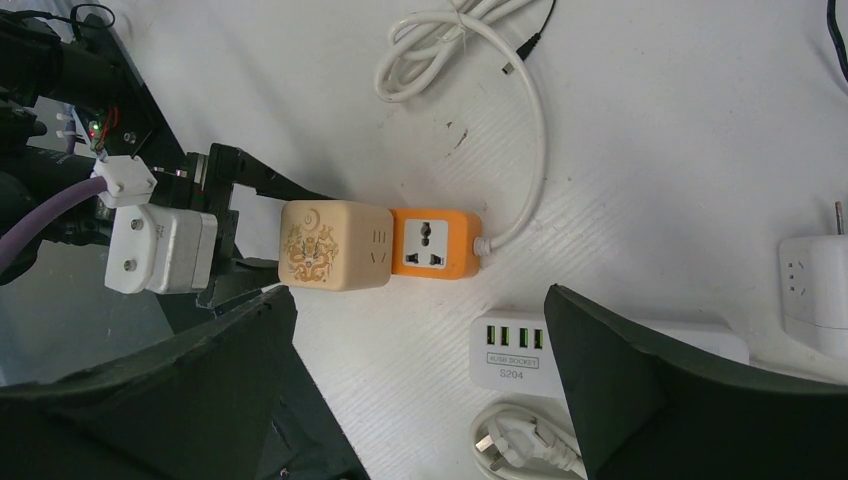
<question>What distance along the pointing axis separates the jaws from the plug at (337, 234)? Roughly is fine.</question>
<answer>around 4 inches</answer>
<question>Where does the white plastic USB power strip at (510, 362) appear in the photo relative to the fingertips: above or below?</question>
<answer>below</answer>
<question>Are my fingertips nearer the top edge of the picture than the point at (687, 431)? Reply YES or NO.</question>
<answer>YES</answer>
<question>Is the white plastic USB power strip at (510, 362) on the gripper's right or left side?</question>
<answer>right</answer>
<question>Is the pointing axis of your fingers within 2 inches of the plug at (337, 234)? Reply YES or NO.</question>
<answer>NO</answer>
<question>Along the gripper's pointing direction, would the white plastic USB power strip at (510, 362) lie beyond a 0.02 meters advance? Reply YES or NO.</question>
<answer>YES</answer>
